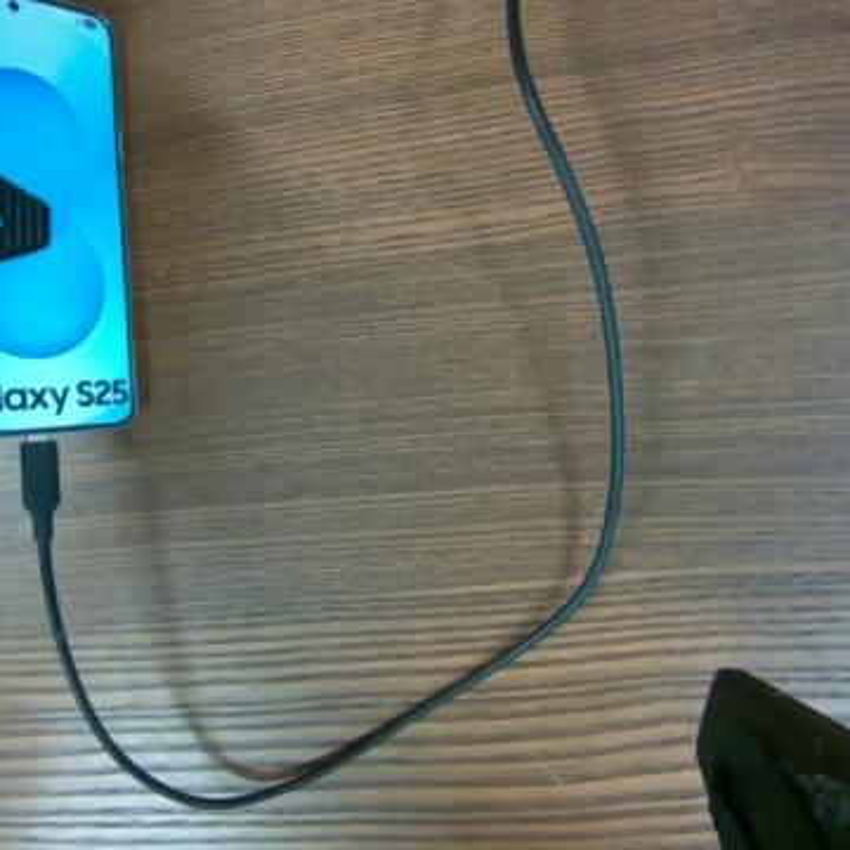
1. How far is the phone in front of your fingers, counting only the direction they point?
8.1 inches.
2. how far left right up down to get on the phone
4.3 inches left / 3.0 inches up.
